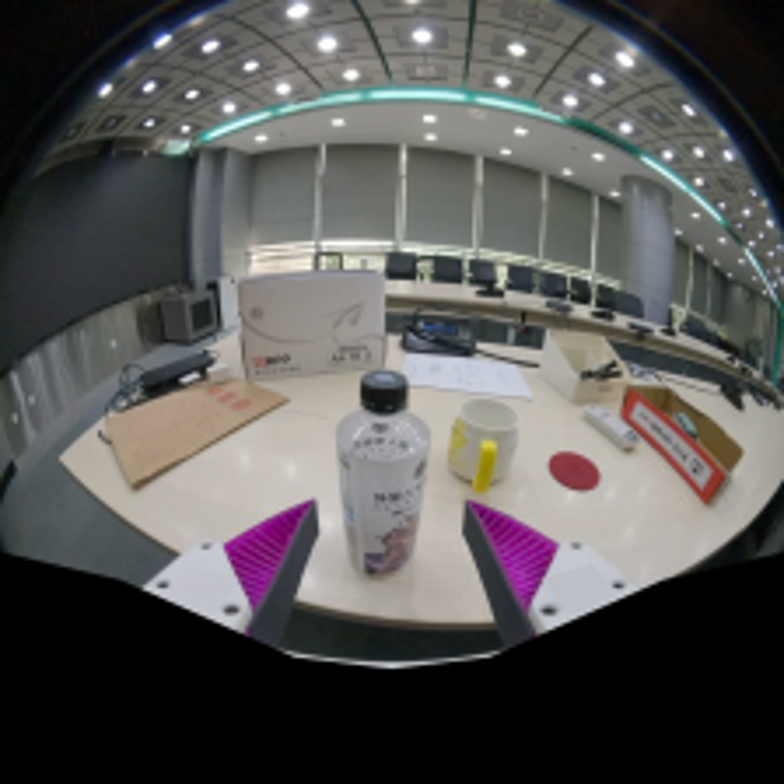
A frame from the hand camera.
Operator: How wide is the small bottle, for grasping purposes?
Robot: Approximately 5.7 cm.
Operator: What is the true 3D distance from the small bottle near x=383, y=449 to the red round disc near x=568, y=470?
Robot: Approximately 34.3 cm.
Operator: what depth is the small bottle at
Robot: Approximately 18.8 cm.
